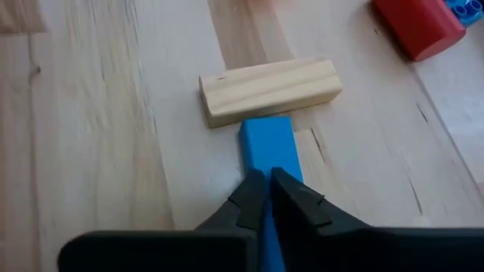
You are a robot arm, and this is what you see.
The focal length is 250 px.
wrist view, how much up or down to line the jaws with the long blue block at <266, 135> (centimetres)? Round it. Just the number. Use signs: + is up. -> +2
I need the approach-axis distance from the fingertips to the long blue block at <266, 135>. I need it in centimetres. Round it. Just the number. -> 1
